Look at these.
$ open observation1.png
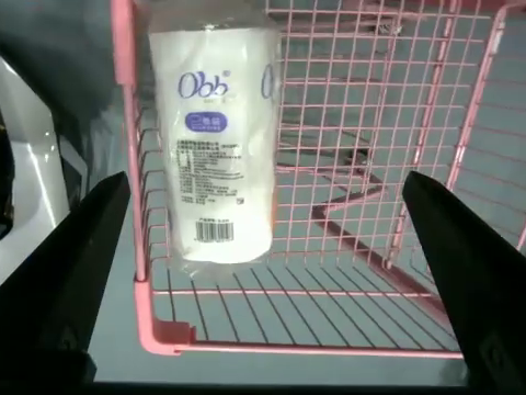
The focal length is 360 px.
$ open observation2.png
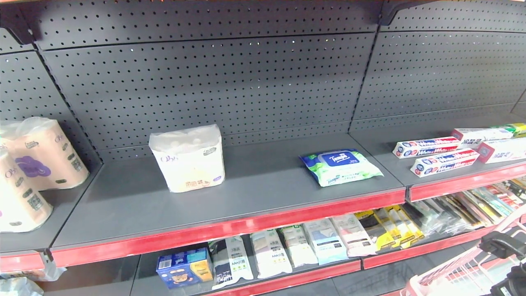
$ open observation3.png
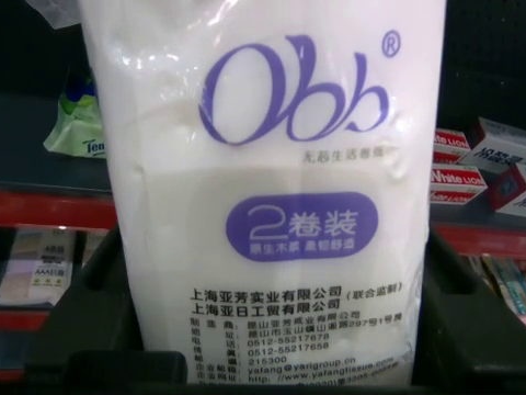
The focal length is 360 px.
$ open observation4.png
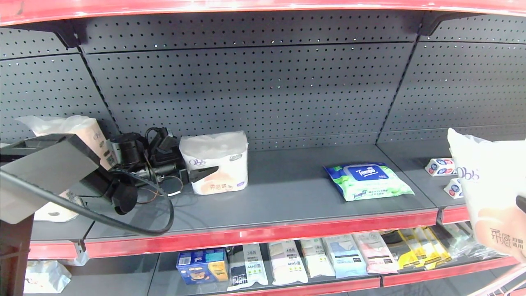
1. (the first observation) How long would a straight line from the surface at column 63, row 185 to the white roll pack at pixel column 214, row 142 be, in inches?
26.4 in.
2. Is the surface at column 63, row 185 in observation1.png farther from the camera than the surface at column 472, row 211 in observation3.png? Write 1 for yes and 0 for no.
1
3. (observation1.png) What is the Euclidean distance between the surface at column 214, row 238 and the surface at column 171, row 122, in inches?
3.3 in.
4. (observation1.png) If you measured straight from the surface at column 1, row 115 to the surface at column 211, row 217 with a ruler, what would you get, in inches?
25.6 in.
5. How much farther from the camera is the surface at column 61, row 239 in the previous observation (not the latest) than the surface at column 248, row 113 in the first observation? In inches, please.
19.1 in.
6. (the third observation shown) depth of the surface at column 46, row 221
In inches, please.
14.1 in.
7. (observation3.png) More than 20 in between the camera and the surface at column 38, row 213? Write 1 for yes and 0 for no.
0
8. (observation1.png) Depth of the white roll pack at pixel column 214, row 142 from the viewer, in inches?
8.8 in.
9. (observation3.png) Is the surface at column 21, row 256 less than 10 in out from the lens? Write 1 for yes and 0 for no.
0
